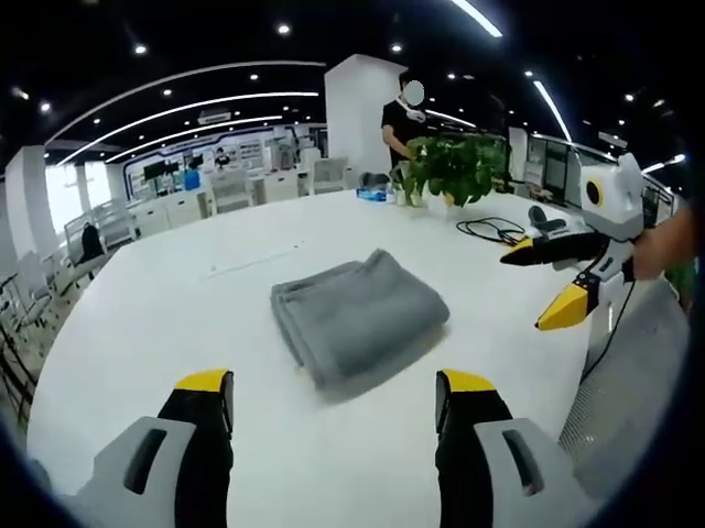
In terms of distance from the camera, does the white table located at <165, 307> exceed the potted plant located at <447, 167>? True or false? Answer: false
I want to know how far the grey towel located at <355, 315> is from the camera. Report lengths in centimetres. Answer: about 26.8 cm
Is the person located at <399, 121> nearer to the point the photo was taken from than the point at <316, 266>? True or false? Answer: false
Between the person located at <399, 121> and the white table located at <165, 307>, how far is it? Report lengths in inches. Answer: about 68.7 in
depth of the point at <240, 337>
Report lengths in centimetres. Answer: about 28.3 cm
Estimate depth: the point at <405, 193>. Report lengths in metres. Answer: about 0.734 m
